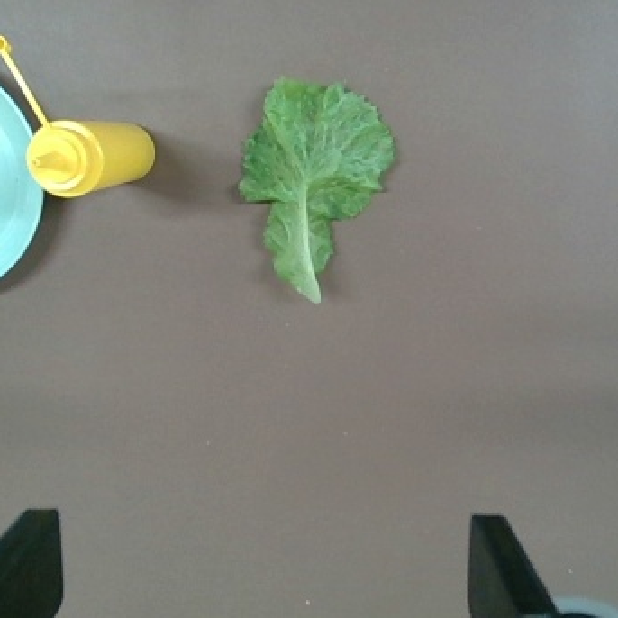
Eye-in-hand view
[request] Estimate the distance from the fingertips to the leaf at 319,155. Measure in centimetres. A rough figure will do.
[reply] 42
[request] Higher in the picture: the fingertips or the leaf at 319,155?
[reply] the leaf at 319,155
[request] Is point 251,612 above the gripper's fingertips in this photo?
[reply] no
